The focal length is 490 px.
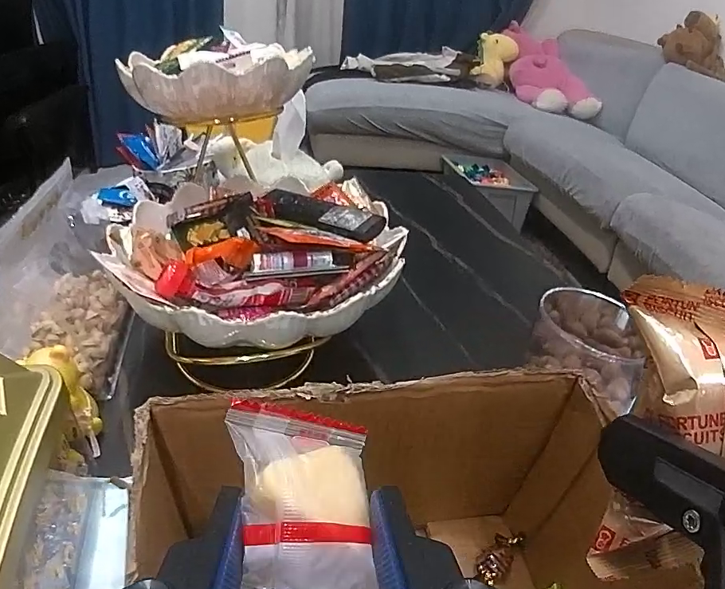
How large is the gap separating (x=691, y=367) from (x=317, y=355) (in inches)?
16.00

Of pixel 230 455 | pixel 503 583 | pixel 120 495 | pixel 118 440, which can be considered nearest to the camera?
pixel 230 455

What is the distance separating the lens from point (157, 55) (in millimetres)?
2010

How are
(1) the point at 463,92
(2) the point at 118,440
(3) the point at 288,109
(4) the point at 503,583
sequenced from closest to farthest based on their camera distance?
(4) the point at 503,583 → (2) the point at 118,440 → (3) the point at 288,109 → (1) the point at 463,92

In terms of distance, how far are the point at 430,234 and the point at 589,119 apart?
1.740 metres

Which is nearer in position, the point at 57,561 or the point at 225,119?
the point at 57,561

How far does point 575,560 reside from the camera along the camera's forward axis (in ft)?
0.801

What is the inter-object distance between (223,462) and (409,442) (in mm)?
98

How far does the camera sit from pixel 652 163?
1.582 m

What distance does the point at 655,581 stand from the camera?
17.8 centimetres

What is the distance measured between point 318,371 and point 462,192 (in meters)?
0.593

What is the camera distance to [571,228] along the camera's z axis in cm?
144.3

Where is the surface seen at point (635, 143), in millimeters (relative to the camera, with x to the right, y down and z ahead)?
(1133, -662, 1749)

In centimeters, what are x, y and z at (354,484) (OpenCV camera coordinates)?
(-0.2, 4.8, 11.8)

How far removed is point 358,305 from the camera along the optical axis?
38.4 centimetres

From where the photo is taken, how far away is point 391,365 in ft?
1.573

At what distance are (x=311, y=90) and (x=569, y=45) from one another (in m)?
1.501

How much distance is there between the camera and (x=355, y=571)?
10.0 centimetres

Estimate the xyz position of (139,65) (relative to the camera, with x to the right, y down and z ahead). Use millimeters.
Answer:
(-184, -207, 362)

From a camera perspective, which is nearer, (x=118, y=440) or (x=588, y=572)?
(x=588, y=572)

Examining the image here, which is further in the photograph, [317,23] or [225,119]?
[317,23]

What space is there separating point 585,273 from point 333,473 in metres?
1.554

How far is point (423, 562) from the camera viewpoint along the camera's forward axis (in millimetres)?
84
